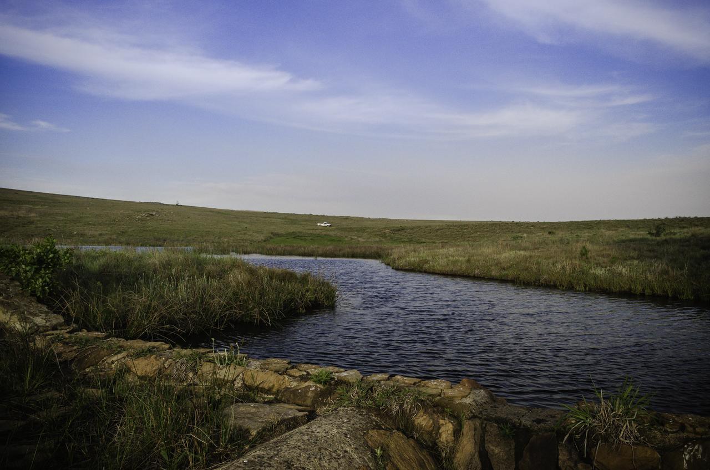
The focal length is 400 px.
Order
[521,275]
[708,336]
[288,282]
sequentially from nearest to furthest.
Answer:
1. [708,336]
2. [288,282]
3. [521,275]

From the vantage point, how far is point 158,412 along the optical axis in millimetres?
4508

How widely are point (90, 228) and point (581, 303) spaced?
64.0m

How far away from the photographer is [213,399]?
211 inches

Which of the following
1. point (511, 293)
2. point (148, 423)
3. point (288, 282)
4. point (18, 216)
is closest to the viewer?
point (148, 423)

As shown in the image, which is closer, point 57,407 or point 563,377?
point 57,407

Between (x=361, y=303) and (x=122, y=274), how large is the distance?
994 cm

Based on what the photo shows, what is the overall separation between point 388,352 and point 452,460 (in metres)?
6.39

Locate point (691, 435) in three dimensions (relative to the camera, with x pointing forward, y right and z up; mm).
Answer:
(4492, 3819, -2279)

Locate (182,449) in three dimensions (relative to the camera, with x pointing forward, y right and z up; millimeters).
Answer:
(4125, -1798, -2237)

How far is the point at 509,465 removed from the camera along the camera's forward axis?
4652 mm

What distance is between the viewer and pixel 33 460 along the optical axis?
3.63m

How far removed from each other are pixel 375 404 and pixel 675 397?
6.93m

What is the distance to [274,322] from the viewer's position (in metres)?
14.5

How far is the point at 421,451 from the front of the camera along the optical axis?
4.64 m

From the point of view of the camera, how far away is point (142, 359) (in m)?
6.98

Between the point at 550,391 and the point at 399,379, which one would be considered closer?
the point at 399,379

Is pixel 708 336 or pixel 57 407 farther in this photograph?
pixel 708 336

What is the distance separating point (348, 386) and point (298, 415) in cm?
104

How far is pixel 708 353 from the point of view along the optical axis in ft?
36.1

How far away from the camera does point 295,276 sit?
61.6ft

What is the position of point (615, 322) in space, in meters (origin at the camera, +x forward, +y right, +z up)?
(14.71, 9.69, -3.26)

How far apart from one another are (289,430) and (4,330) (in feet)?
22.1
